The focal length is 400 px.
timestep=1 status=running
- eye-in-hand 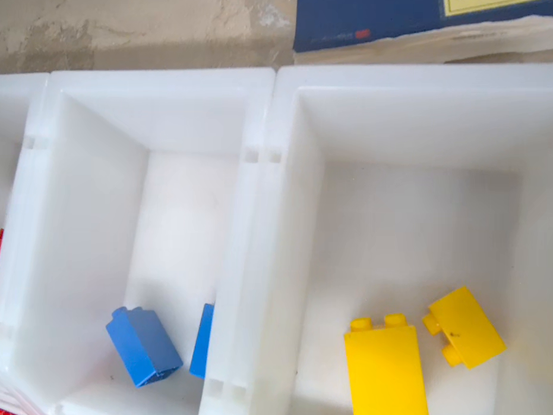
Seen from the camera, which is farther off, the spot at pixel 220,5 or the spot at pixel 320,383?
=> the spot at pixel 220,5
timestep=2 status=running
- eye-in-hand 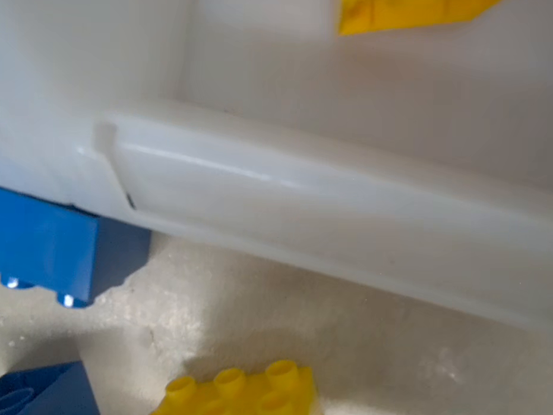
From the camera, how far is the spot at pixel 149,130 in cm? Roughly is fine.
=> 7 cm
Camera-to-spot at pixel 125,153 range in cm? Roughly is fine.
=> 7 cm
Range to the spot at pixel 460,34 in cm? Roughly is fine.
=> 10 cm
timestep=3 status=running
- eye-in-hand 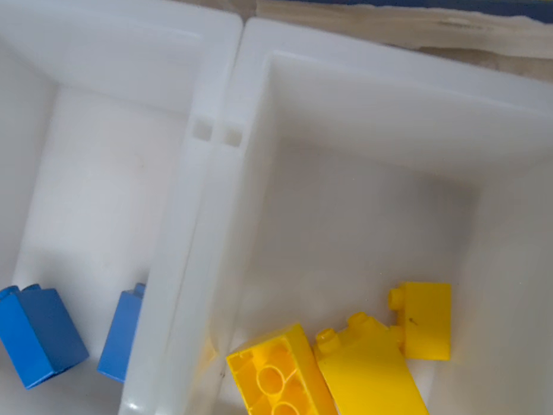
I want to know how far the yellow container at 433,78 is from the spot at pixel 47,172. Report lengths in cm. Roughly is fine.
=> 19 cm
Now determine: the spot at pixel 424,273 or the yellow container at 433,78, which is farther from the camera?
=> the spot at pixel 424,273
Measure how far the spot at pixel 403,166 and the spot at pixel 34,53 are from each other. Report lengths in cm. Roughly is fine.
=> 17 cm
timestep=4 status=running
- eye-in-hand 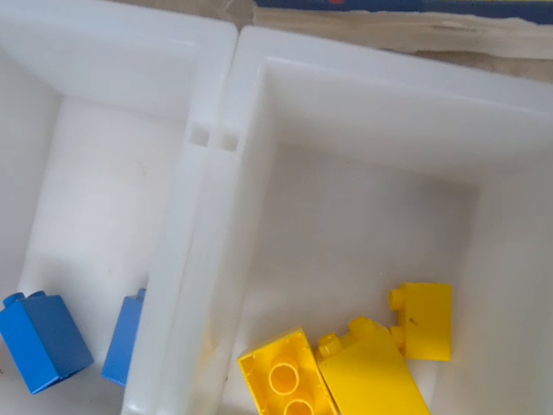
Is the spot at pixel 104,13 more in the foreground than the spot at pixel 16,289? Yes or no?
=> yes
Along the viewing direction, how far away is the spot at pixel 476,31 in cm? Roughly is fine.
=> 19 cm
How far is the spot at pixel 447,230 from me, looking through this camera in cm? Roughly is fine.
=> 20 cm
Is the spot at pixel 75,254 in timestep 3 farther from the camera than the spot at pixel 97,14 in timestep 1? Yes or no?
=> no
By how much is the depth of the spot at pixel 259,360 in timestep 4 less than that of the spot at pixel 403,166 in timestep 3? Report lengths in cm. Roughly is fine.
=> 3 cm
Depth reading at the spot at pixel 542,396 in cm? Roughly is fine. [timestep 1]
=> 14 cm
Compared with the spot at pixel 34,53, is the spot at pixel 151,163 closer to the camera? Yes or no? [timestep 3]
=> no
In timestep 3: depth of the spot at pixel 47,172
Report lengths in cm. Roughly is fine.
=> 21 cm
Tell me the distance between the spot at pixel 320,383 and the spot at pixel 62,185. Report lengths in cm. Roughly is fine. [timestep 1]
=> 17 cm
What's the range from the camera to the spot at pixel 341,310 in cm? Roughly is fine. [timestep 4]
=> 19 cm
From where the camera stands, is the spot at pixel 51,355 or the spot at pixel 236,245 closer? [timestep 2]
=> the spot at pixel 236,245
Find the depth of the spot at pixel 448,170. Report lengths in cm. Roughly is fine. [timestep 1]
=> 22 cm
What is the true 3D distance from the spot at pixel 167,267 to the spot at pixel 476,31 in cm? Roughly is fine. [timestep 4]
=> 17 cm
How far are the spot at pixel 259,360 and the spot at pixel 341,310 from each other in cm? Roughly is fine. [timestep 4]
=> 5 cm
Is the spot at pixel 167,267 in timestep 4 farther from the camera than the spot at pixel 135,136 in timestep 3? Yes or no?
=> no
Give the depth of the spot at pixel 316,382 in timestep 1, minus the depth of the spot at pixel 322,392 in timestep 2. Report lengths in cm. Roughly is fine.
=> 9 cm
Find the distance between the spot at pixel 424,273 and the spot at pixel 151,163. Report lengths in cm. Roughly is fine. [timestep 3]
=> 15 cm
